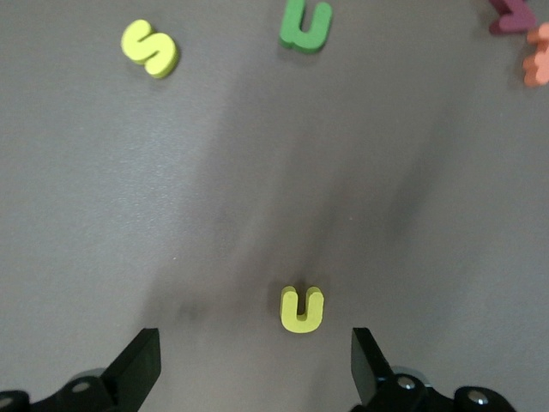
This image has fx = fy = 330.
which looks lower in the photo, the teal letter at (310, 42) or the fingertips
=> In the photo, the fingertips appear lower than the teal letter at (310, 42).
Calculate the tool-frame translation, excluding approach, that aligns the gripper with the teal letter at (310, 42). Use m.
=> Go 0.027 m to the right and 0.146 m up.
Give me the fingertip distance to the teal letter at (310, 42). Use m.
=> Estimated at 0.149 m.
